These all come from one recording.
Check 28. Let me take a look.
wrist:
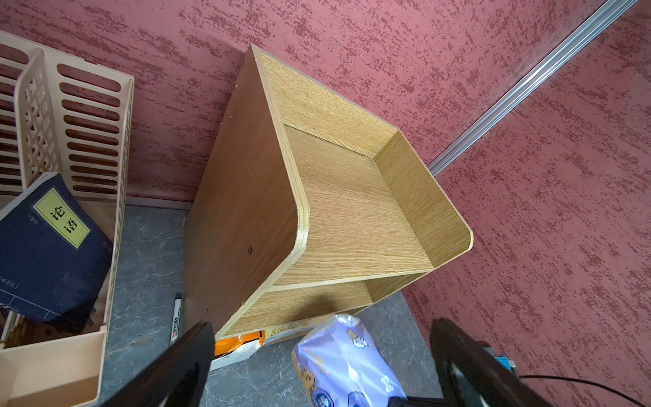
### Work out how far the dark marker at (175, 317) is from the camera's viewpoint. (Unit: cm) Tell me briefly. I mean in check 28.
Maybe 40.6 cm.

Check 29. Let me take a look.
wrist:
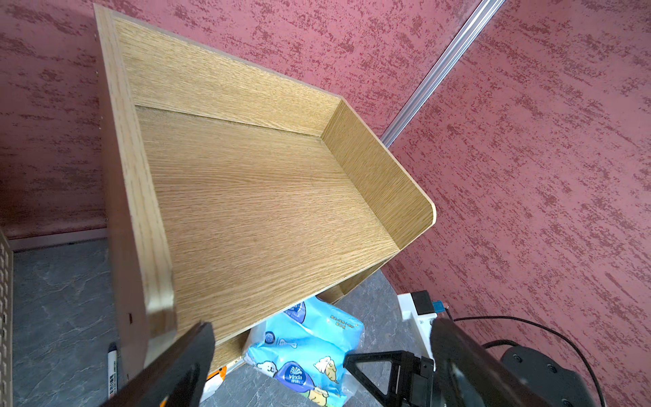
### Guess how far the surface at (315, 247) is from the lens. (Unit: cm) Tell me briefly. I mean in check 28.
Close to 25.4 cm.

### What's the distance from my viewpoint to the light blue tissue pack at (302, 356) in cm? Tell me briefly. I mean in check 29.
About 28.2 cm.

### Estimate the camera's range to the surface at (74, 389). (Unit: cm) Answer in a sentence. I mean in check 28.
The depth is 29.9 cm.

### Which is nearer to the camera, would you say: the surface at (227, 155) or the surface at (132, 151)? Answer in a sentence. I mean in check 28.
The surface at (227, 155) is closest.

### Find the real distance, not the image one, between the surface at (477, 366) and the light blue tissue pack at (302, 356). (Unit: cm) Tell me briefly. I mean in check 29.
~26.1 cm

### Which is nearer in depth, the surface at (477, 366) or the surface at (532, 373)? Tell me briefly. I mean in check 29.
Looks like the surface at (477, 366).

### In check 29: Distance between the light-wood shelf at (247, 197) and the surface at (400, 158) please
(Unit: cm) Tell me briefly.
Somewhere around 65.9 cm.

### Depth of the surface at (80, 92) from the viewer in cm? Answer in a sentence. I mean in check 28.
It's 30.7 cm away.

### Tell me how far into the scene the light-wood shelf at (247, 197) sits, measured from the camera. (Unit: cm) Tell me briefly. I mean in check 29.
Depth: 25.1 cm.

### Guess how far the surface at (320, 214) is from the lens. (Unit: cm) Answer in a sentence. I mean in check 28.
The depth is 29.4 cm.

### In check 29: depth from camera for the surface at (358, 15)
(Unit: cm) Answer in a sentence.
Its depth is about 41.5 cm.

